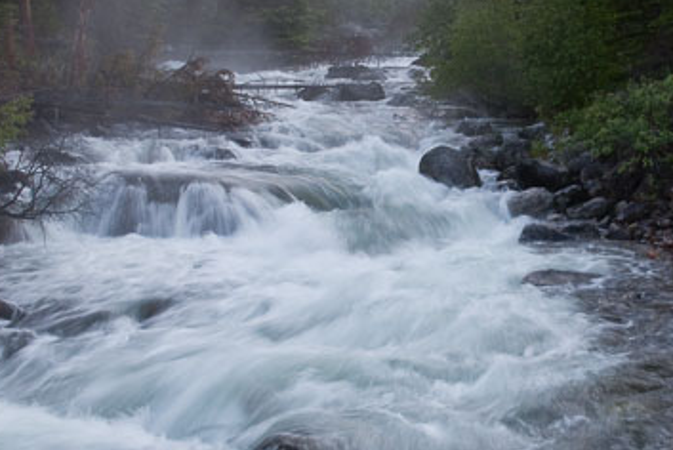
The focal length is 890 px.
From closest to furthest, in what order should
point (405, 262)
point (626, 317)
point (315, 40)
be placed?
1. point (626, 317)
2. point (405, 262)
3. point (315, 40)

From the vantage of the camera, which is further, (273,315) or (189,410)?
(273,315)

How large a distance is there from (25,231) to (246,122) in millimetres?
7664

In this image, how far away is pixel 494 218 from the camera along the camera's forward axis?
1500cm

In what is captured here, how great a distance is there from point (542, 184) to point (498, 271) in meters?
4.10

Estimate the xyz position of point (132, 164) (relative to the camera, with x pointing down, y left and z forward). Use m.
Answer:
(-1.11, 3.72, 16.86)

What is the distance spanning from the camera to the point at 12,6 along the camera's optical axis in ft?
91.0

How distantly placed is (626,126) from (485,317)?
619cm

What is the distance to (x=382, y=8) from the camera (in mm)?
50768

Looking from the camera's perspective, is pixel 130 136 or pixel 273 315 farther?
pixel 130 136

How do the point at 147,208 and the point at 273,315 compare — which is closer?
the point at 273,315

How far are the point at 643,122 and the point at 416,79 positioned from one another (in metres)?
15.5

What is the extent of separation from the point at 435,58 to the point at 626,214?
11007 mm

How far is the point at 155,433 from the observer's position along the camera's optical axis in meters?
8.23

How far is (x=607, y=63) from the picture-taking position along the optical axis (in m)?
18.4

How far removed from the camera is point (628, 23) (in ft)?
65.5

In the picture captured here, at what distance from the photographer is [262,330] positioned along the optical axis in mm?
10507

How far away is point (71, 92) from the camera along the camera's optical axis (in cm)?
1978

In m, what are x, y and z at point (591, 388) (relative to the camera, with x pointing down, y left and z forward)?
(1.53, -2.39, 8.21)

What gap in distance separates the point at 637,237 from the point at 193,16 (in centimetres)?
3031

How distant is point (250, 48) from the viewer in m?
39.7

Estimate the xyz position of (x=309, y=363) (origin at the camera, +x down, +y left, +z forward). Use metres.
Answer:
(1.43, 0.26, 9.39)

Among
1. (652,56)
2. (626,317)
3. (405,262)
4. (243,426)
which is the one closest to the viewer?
(243,426)
